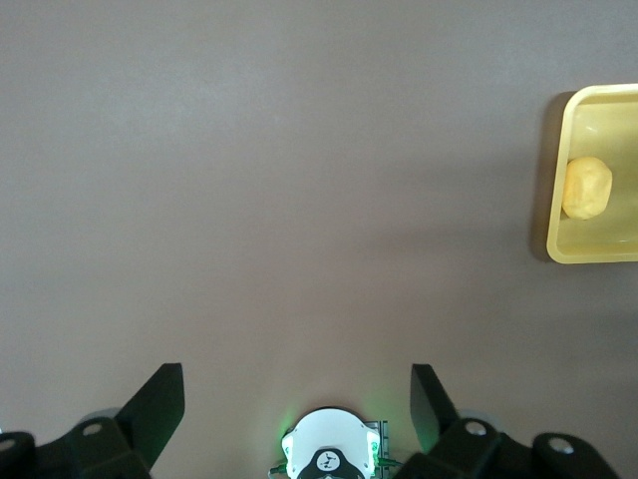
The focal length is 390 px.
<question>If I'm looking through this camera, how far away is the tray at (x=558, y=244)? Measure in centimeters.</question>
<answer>Depth: 61.4 centimeters.</answer>
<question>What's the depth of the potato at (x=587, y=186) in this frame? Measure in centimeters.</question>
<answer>About 55.0 centimeters from the camera.</answer>
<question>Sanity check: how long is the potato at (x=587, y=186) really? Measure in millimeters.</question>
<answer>About 92 millimeters.</answer>
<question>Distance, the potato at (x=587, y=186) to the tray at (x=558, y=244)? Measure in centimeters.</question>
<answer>Just about 10.6 centimeters.</answer>
